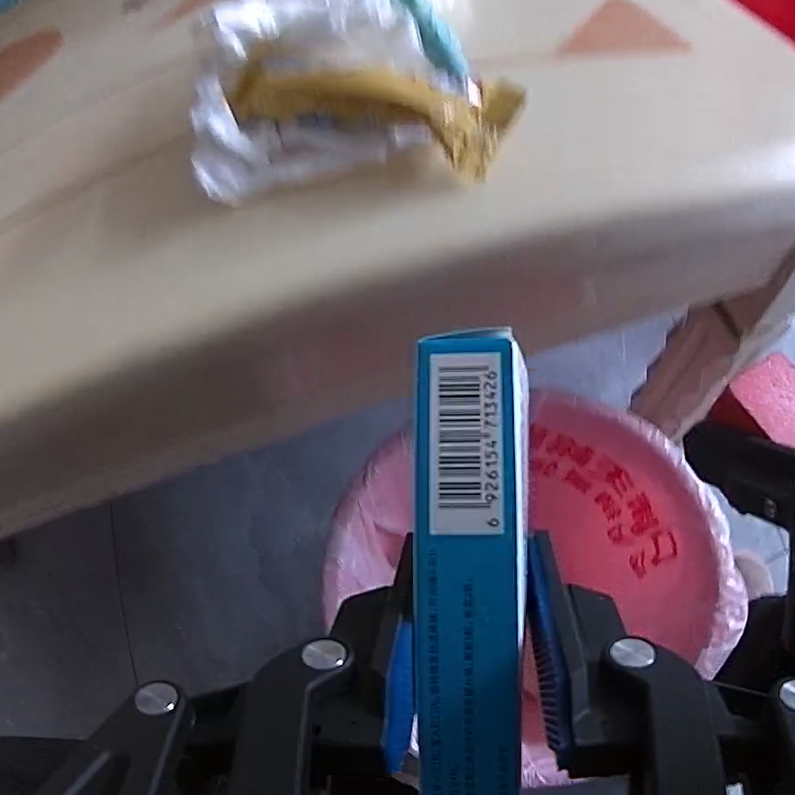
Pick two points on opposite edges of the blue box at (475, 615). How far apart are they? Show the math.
Actual size ≈ 1.9 cm
Edge pixels: (412, 615), (524, 616)
Size in the image = √((524 − 412)² + (616 − 615)²) = 112 px
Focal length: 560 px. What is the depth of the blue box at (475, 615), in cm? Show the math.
Distance = focal length × actual size ÷ size in the image = 560 × 1.9 ÷ 112 = 9.5 cm
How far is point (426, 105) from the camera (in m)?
0.17
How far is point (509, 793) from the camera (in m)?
0.08
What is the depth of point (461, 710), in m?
0.09
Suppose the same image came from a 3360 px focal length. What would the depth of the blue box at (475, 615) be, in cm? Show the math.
Distance = focal length × actual size ÷ size in the image = 3360 × 1.9 ÷ 112 = 57.0 cm
